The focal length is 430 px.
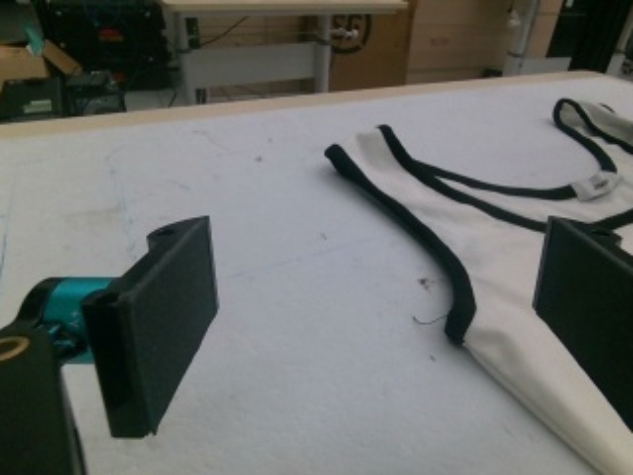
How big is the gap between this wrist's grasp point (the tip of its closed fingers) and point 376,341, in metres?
0.065

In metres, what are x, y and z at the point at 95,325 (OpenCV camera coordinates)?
(-0.032, 0.013, 0.064)

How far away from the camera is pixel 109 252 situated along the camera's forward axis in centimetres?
21.1

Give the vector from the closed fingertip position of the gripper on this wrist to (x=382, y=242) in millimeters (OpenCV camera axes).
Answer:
(19, -5, 110)

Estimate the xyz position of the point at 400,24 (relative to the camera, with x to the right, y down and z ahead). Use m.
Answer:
(0.414, -1.041, 2.075)

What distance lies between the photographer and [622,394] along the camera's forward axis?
0.241 ft

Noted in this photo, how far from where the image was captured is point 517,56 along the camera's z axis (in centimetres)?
204.9

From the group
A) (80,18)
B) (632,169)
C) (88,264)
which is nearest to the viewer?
(88,264)

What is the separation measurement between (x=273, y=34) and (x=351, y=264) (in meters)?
1.959

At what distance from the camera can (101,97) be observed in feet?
4.653

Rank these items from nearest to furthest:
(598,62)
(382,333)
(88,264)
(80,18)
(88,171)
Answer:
(382,333) → (88,264) → (88,171) → (598,62) → (80,18)

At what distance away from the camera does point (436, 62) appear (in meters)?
2.299

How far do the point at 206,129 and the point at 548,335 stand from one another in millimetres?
277

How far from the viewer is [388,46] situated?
210.2 centimetres

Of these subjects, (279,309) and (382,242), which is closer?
(279,309)

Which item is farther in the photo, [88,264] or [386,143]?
[386,143]

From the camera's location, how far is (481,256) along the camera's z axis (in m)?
0.215

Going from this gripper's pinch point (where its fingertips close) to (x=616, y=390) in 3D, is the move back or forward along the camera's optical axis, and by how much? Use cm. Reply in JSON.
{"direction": "back", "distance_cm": 3.8}

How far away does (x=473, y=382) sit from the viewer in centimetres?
15.3

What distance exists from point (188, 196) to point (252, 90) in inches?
75.72

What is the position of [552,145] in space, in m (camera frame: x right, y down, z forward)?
(0.195, -0.076, 0.342)

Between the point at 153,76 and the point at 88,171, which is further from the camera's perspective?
the point at 153,76

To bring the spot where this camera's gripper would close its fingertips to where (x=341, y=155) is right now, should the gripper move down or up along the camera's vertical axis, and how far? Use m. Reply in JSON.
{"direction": "up", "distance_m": 0.060}

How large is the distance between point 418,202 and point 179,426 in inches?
7.03

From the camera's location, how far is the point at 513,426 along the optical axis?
0.455ft

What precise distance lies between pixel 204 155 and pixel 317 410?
0.211 m

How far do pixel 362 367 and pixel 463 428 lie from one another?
0.131ft
